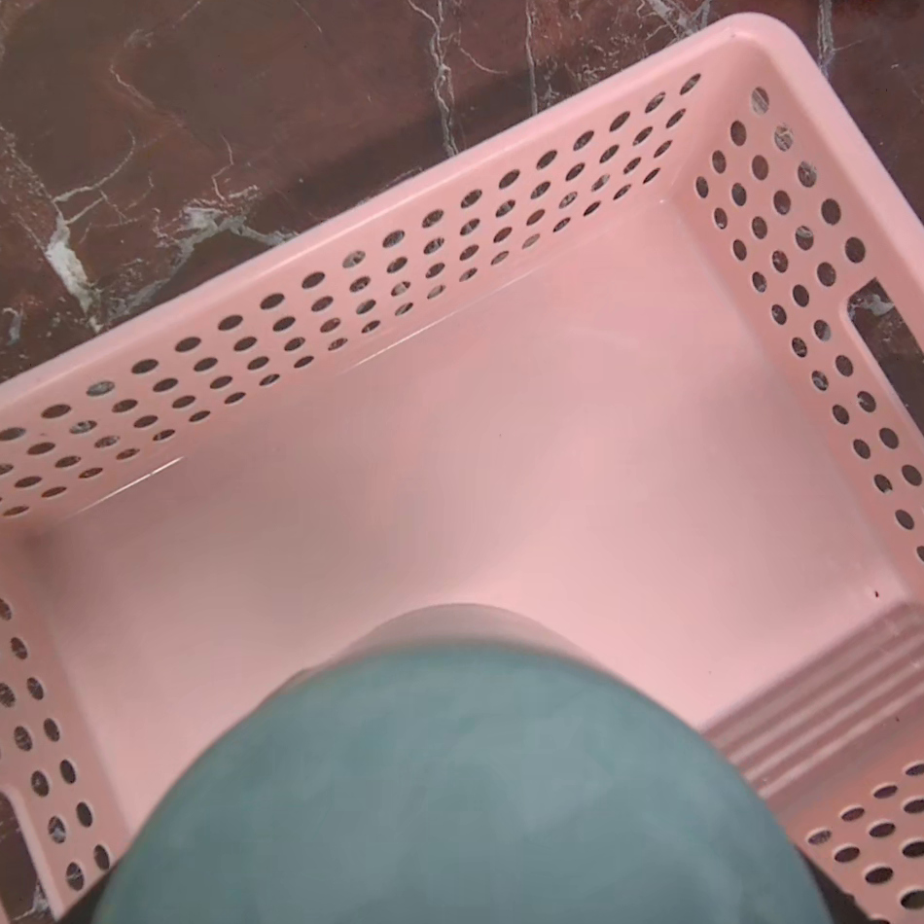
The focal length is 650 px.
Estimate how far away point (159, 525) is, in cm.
26.3
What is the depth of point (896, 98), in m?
0.31
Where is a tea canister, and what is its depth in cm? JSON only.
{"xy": [466, 868], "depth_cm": 6.0}
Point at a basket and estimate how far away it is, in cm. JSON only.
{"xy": [435, 242], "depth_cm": 23.7}
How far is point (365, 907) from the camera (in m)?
0.06
